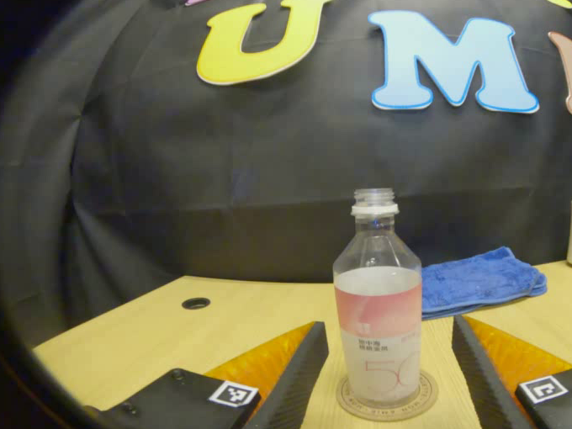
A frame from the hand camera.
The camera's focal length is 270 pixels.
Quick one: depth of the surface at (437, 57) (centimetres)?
about 39.1 cm
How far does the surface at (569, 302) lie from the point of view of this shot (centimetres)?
about 20.4 cm
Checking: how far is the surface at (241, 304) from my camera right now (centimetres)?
about 45.5 cm
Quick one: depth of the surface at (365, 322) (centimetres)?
about 15.4 cm
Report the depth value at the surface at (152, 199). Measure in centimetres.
about 61.3 cm
